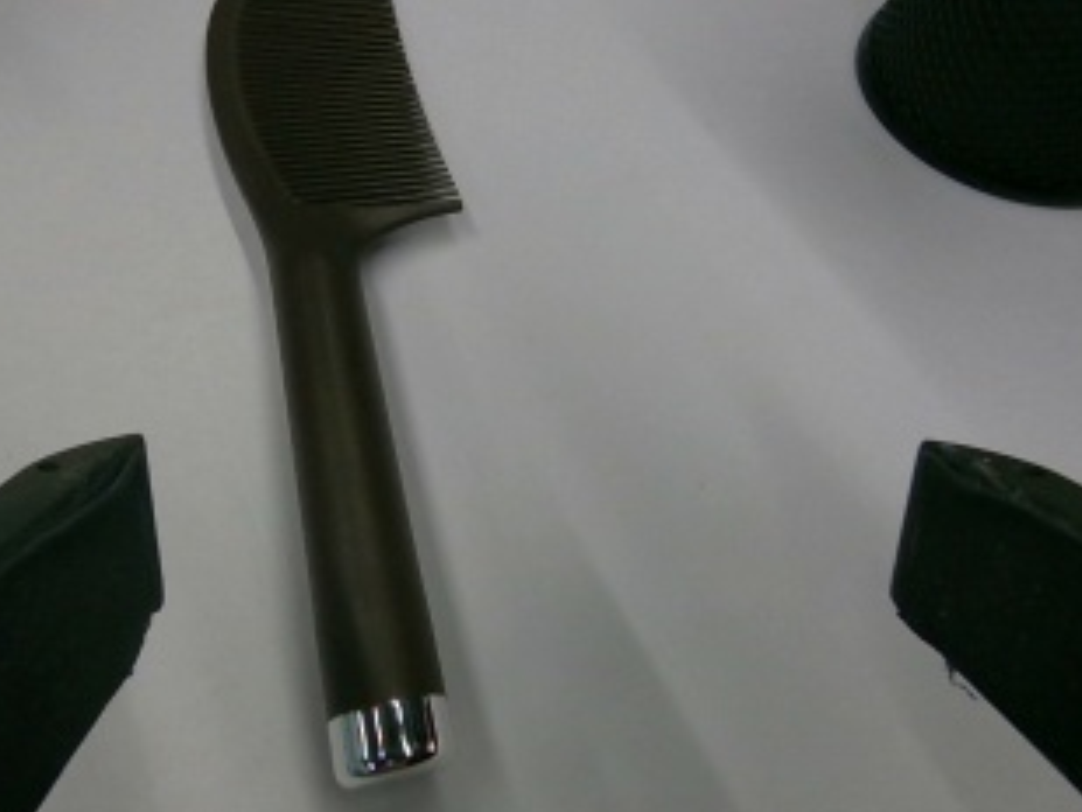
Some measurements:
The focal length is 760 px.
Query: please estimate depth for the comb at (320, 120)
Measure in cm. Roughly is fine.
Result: 19 cm
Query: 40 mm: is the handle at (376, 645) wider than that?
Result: No
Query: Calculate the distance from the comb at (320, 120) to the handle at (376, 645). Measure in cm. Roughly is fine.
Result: 13 cm
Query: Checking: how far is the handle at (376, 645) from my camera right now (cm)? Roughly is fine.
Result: 12 cm
